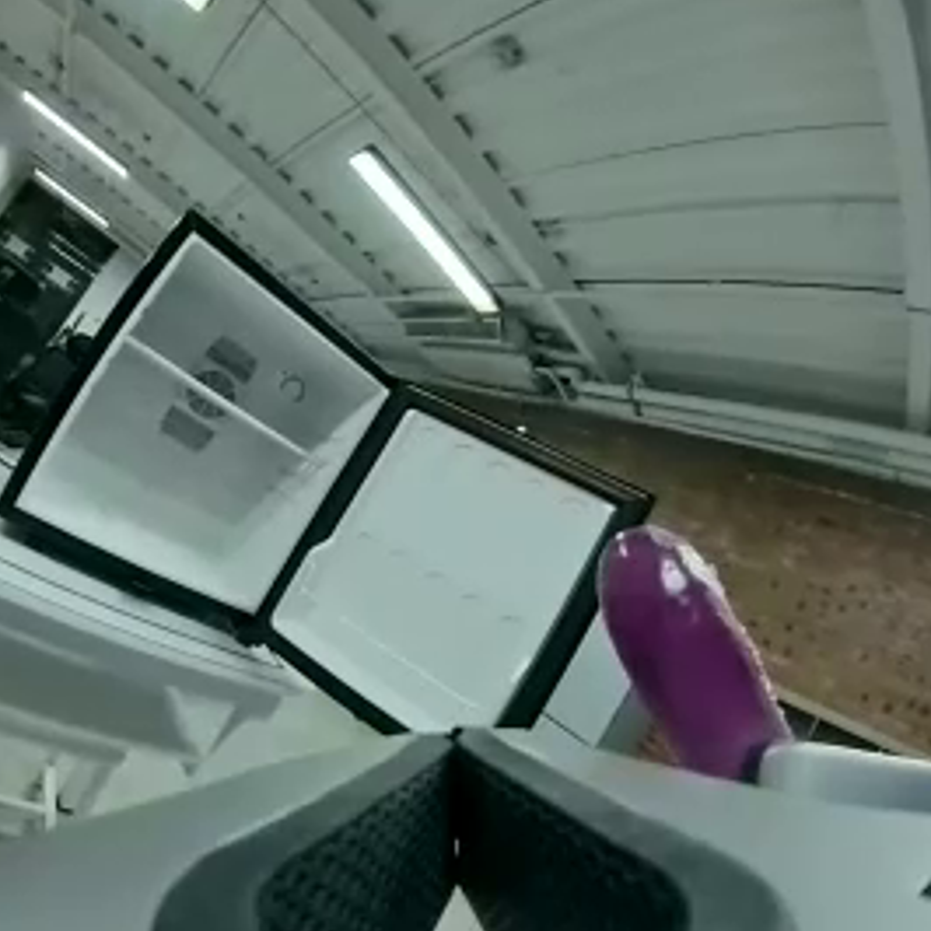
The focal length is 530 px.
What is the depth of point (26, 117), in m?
3.531
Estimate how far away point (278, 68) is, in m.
2.487
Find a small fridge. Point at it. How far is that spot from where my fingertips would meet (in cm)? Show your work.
Where the fingertips would meet: pixel (480, 721), depth ~ 11.0 cm
Small fridge: pixel (236, 467), depth ~ 92.9 cm
Forward = object depth - fingertip depth = 92.9 - 11.0 = 81.9 cm
Right of the fingertips ~ -38.9 cm
Down from the fingertips ~ -7.5 cm
Total distance = sqrt(forward**2 + right**2 + down**2) = sqrt(81.9**2 + (-38.9)**2 + (-7.5)**2) = 91.0 cm
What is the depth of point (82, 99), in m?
3.458
